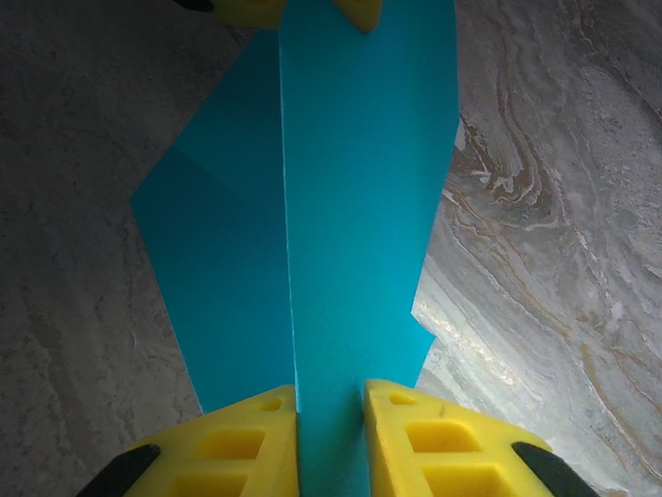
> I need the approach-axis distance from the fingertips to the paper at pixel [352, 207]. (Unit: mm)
27
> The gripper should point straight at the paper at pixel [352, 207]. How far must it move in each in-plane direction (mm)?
right by 4, then up by 38
